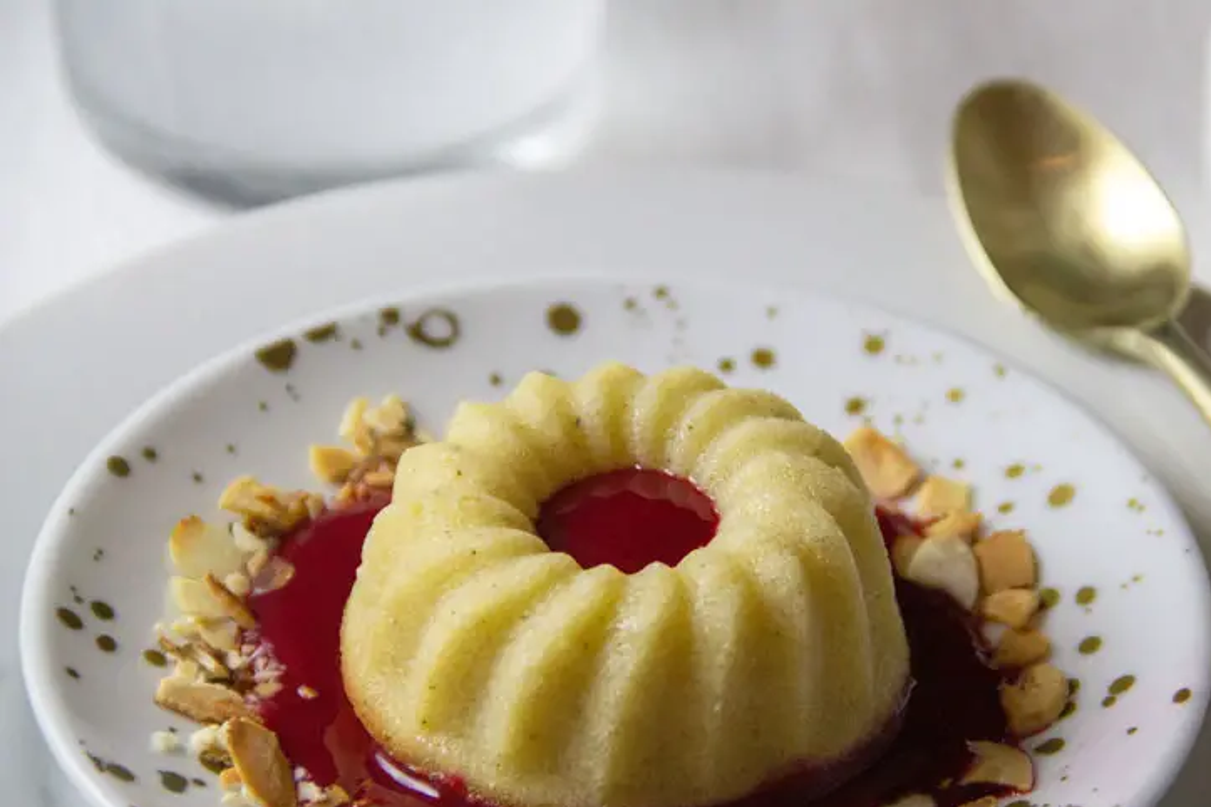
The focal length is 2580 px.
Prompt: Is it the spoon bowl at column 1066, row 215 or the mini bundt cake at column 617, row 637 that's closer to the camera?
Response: The mini bundt cake

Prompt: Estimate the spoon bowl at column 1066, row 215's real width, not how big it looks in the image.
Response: Around 3.0 centimetres

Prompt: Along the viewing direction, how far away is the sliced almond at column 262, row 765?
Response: Around 32.2 centimetres

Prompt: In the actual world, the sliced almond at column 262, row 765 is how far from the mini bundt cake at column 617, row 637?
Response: Around 4.7 centimetres

